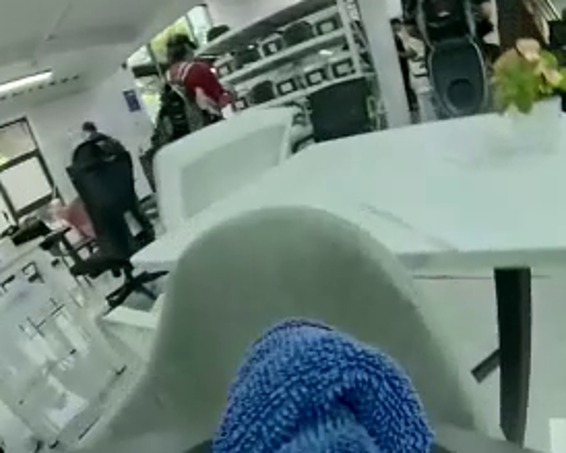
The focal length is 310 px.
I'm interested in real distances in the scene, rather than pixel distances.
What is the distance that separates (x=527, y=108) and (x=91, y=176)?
6.642ft

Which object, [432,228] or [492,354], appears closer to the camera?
[432,228]

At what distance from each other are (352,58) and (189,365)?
119.69 inches

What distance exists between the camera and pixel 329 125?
2338 mm

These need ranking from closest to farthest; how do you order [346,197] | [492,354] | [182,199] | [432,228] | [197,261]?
[432,228]
[197,261]
[346,197]
[182,199]
[492,354]

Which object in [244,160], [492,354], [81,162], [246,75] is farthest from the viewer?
[246,75]

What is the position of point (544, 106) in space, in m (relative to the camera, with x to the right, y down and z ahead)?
(0.326, -0.165, 0.310)

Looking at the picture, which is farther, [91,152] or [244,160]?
[91,152]

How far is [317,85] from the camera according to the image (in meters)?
3.030

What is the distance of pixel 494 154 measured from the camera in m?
0.403

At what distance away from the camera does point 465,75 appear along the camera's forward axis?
5.168ft

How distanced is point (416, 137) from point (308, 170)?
265 millimetres

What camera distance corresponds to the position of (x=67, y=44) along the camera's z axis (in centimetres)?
346.1

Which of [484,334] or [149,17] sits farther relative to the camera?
[149,17]

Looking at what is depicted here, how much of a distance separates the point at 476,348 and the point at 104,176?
212.4 centimetres

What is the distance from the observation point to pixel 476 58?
150.8 centimetres

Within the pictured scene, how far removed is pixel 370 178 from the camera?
46.7cm

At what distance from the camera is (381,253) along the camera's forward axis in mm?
209

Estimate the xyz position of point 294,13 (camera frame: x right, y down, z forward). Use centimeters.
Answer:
(6.4, -212.9, 286.7)

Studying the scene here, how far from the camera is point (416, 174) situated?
41.9 cm

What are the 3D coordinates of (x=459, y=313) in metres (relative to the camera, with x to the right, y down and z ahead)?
(0.735, 0.354, 1.138)

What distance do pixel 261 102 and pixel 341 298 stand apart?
3.499 meters

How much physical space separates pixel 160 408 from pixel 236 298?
188mm
